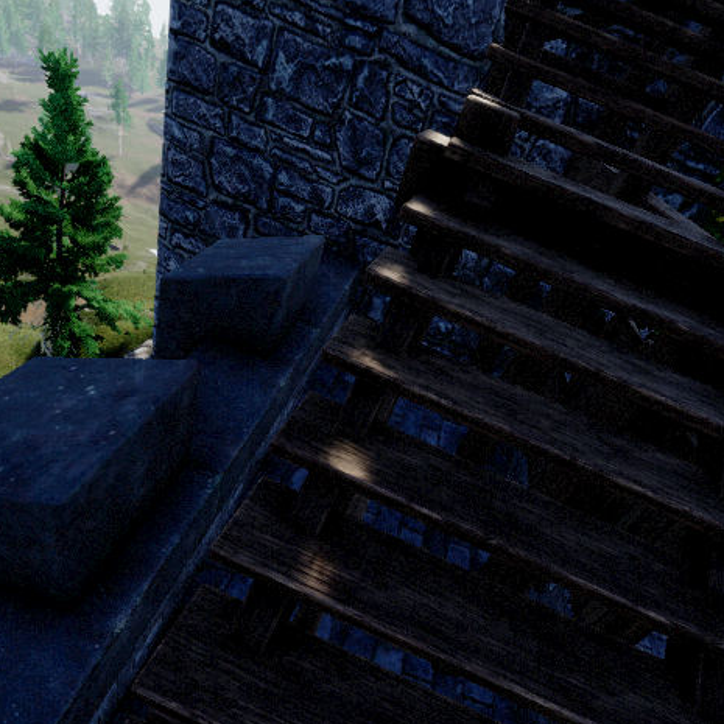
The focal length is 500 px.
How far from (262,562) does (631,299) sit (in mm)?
1780

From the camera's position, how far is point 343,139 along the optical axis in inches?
297

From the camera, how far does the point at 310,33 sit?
23.2ft

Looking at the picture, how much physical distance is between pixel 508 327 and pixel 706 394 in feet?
2.90

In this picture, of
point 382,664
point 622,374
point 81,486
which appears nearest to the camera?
point 622,374

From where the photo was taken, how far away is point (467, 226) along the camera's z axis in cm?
220

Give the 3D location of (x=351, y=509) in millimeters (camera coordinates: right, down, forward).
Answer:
(-58, 849, 2760)

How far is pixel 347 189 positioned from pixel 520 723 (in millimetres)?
7026

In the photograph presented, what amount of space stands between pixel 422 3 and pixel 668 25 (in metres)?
4.56

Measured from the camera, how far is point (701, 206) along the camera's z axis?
650 cm

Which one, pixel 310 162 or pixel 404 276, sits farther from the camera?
pixel 310 162

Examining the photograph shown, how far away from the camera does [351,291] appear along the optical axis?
7909mm

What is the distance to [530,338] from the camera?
1893 millimetres

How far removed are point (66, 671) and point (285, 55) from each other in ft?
24.6

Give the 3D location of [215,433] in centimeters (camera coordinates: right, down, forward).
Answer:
(-123, 63, 423)

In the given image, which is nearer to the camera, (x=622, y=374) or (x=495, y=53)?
(x=622, y=374)

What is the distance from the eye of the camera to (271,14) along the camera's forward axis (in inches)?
281

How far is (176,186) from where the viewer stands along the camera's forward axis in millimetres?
8690

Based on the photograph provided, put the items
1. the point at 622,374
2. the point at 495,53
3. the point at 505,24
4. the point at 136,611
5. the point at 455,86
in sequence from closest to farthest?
the point at 622,374
the point at 495,53
the point at 136,611
the point at 505,24
the point at 455,86

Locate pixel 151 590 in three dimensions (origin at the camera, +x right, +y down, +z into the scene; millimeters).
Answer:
(-1333, 1467, 3092)

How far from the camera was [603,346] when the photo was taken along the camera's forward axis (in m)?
2.06

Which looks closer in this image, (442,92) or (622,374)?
(622,374)

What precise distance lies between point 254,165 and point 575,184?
6724mm
